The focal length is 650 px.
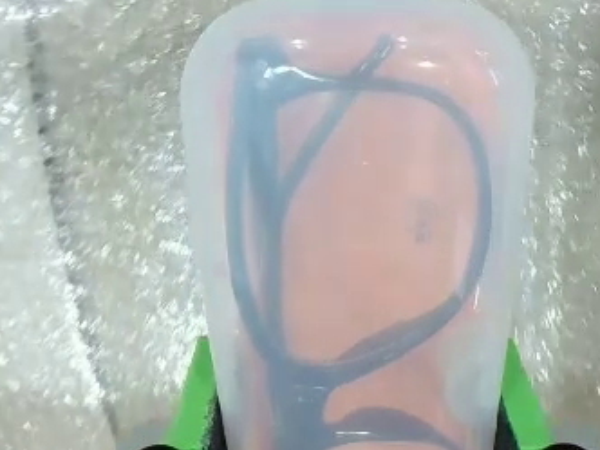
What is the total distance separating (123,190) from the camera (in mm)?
199

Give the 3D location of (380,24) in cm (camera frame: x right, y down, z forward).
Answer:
(1.2, -3.2, 10.0)

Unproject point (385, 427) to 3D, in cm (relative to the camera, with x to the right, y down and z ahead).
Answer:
(1.5, 3.8, 11.8)

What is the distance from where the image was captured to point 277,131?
106 millimetres

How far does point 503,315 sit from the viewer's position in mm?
112

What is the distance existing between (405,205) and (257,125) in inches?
1.09

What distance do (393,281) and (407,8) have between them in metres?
0.05

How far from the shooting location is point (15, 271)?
216 millimetres

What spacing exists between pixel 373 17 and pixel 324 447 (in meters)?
0.08

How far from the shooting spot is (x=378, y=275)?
0.361 ft

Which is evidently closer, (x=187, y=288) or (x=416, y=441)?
(x=416, y=441)

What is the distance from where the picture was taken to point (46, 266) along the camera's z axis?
0.21m

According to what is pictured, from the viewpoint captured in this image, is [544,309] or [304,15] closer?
[304,15]

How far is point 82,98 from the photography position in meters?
0.19

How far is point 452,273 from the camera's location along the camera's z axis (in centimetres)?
10.9

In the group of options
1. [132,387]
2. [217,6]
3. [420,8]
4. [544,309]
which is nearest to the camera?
[420,8]

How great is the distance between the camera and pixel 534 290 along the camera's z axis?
19.5cm

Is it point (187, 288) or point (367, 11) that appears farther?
point (187, 288)

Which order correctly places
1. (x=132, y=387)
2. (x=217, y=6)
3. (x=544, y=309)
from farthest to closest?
1. (x=132, y=387)
2. (x=544, y=309)
3. (x=217, y=6)

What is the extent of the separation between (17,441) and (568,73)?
24.8 cm

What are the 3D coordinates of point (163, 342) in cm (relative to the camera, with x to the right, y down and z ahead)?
(-4.7, 4.0, 21.9)

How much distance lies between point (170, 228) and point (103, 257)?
1.06 inches

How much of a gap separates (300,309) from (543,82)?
0.346ft
